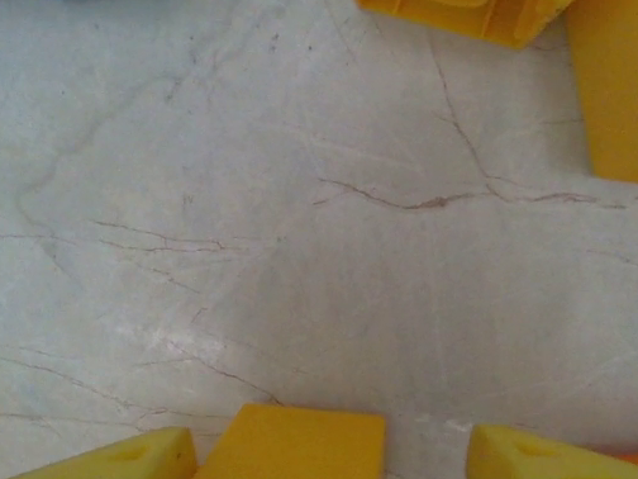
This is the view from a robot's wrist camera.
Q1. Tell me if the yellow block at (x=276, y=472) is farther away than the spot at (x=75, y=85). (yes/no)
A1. no

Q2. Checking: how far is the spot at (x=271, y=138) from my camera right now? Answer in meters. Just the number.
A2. 0.102

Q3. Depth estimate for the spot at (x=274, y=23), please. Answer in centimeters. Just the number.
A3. 9.8

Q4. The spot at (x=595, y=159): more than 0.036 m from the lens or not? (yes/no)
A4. yes

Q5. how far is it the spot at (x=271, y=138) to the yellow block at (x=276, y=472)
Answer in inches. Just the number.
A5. 2.5

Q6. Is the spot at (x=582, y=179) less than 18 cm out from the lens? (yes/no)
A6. yes

